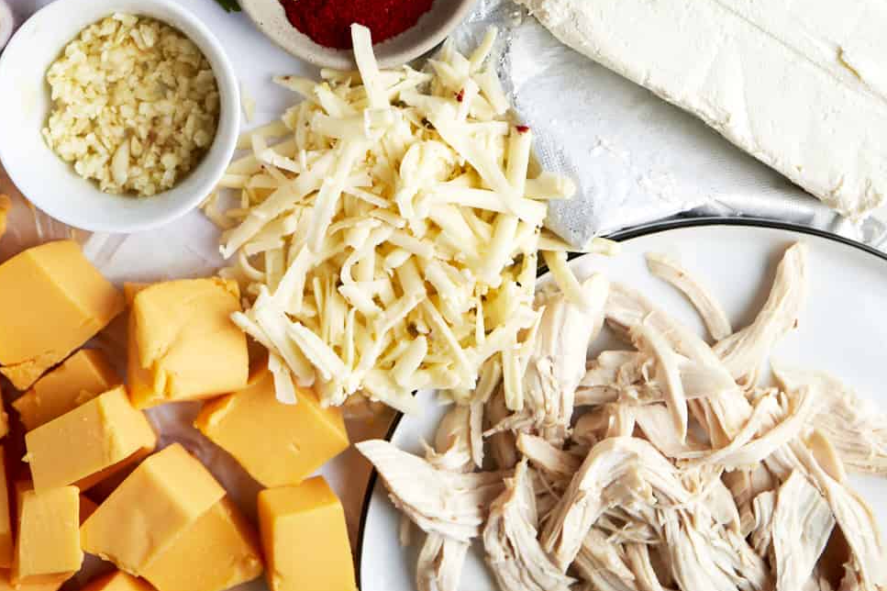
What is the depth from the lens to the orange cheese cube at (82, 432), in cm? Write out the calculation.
Edge pixels: (31, 478), (146, 417)
True size across the line of sight ≈ 3.7 cm
Size in the image = √((146 - 31)² + (478 - 417)²) = 130 px
Focal length ≈ 1600 px
Depth = focal length · true size / size in the image = 1600 · 3.7 / 130 = 45.5 cm
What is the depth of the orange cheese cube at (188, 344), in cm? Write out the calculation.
Edge pixels: (187, 279), (187, 402)
True size across the line of sight ≈ 3.5 cm
Size in the image = 402 - 279 = 123 px
Depth = focal length · true size / size in the image = 1600 · 3.5 / 123 = 45.5 cm
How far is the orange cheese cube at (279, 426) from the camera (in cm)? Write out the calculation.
Edge pixels: (229, 394), (317, 473)
True size across the line of sight ≈ 3.4 cm
Size in the image = √((317 - 229)² + (473 - 394)²) = 118 px
Depth = focal length · true size / size in the image = 1600 · 3.4 / 118 = 46.1 cm
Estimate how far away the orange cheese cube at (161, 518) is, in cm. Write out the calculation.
Edge pixels: (97, 557), (200, 462)
True size across the line of sight ≈ 4.0 cm
Size in the image = √((200 - 97)² + (557 - 462)²) = 140 px
Depth = focal length · true size / size in the image = 1600 · 4.0 / 140 = 45.7 cm
